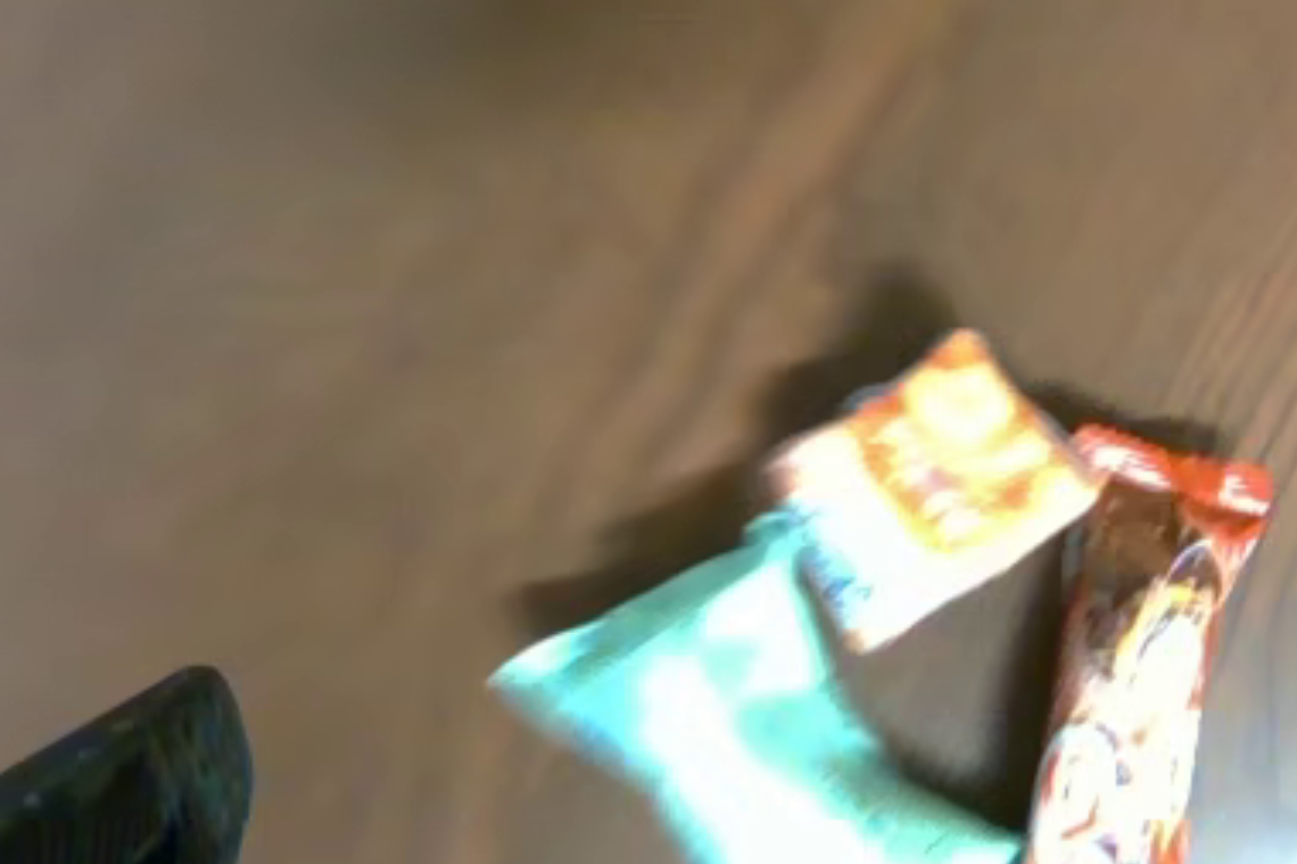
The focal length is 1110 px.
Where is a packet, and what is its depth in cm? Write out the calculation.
Position in the image: (936, 479)
Opposite edges: (807, 566), (1040, 410)
Size in pixels = sqrt((1040 - 807)^2 + (566 - 410)^2) = 280 px
Physical size ≈ 7.1 cm
Depth = focal length * physical size / size in pixels = 1110 * 7.1 / 280 = 28.1 cm
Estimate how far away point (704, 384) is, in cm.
31.5
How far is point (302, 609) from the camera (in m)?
0.32
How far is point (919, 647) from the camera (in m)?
0.30
